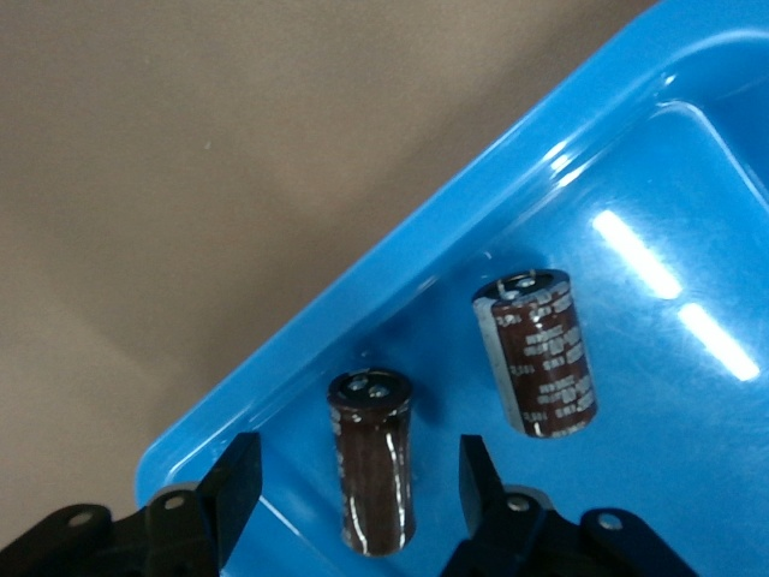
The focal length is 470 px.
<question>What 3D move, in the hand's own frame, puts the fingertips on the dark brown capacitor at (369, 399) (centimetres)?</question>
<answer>0.4 cm to the right; 2.9 cm up; 1.0 cm back</answer>
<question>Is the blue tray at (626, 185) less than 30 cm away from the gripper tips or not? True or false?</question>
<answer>true</answer>
